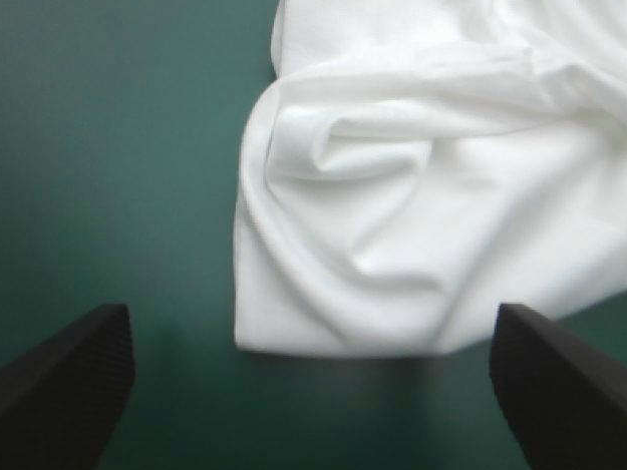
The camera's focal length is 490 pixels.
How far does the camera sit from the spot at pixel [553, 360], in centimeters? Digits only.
9.5

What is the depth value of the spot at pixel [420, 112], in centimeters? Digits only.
16.9

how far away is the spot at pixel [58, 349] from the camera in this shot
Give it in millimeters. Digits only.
94

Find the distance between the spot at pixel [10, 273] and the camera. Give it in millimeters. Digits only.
159

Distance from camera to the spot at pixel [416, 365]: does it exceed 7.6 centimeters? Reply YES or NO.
YES

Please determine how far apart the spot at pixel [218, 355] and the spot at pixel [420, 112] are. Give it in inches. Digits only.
4.1

